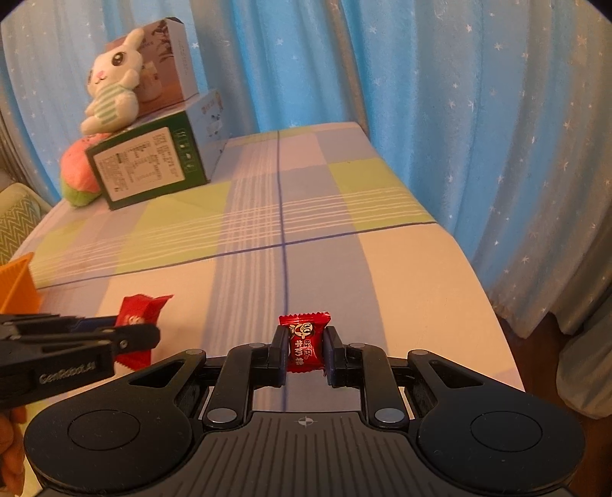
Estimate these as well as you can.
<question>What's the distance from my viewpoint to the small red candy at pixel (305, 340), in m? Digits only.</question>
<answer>0.135</answer>
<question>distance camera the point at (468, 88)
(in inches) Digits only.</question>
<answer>17.8</answer>
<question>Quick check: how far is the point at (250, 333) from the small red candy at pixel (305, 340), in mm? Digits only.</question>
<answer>99</answer>
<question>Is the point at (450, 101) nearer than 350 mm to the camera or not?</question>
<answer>No</answer>
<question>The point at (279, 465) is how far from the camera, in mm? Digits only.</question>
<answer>43</answer>
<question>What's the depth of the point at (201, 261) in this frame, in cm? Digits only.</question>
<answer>29.0</answer>
